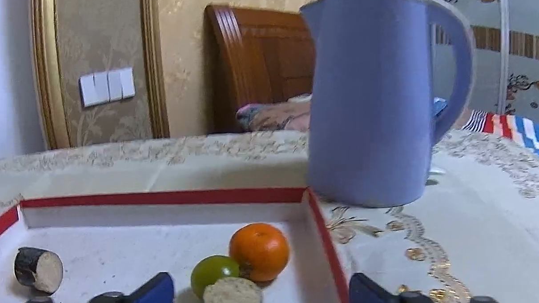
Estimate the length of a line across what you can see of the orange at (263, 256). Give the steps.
True size ≈ 4.2 cm
Edges: (244, 226), (276, 276)
Size in the image = √((276 − 244)² + (276 − 226)²) = 59 px
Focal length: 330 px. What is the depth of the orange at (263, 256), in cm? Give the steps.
Depth = focal length × true size ÷ size in the image = 330 × 4.2 ÷ 59 = 23.5 cm
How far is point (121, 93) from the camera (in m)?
0.95
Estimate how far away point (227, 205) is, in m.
0.31
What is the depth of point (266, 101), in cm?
126.2
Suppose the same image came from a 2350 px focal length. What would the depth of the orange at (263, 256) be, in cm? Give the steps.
Depth = focal length × true size ÷ size in the image = 2350 × 4.2 ÷ 59 = 167.3 cm
